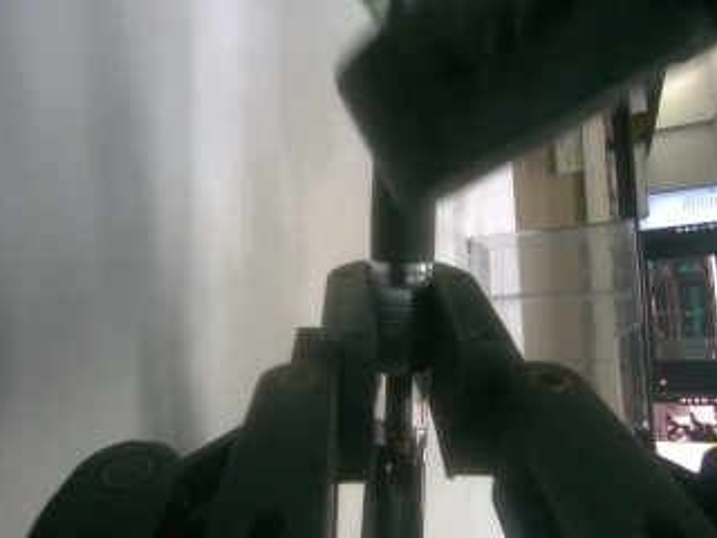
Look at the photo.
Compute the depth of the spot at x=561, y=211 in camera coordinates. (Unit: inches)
64.5in
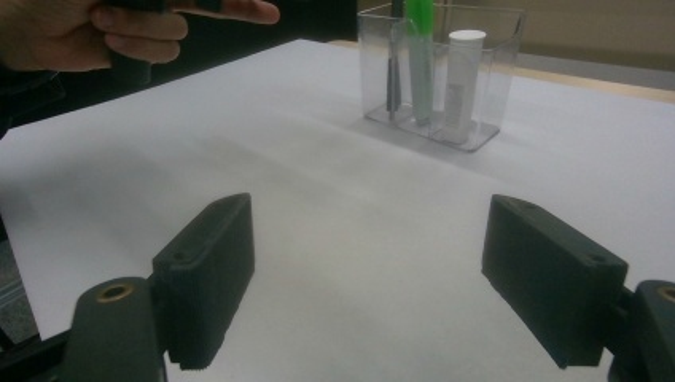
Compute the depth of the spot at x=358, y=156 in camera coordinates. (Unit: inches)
12.2in
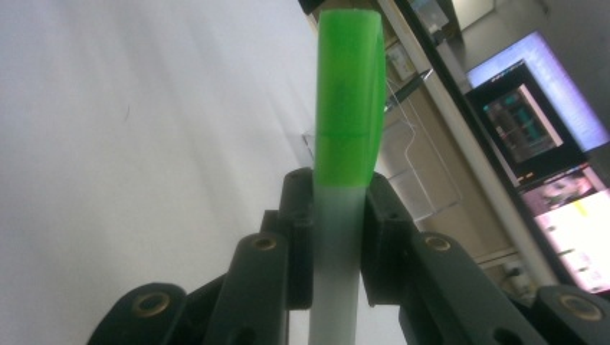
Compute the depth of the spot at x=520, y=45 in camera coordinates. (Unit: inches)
134.6in
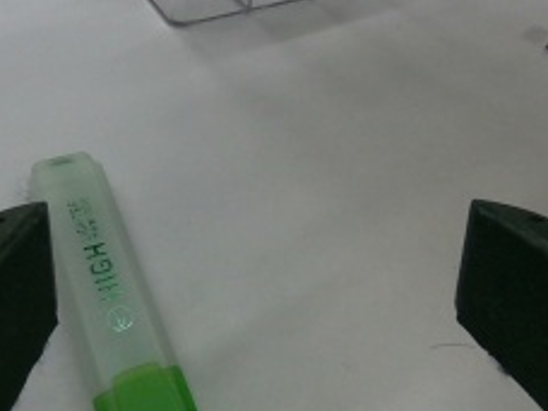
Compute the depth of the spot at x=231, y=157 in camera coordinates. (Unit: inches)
8.0in
